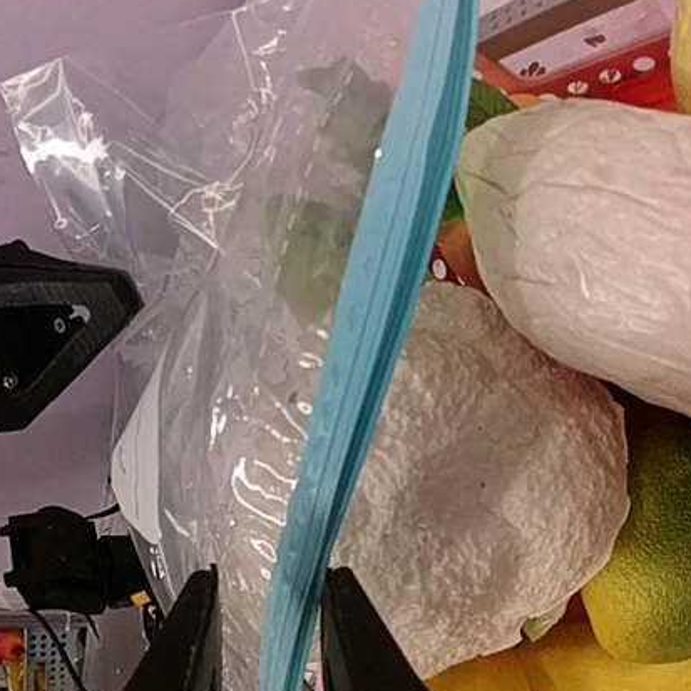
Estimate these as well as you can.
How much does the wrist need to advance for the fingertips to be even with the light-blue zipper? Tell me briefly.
Approximately 10 millimetres.
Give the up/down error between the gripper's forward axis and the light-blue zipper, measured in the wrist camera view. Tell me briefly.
23 millimetres up in the tool frame.
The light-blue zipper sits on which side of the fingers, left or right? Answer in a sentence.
I'm going with right.
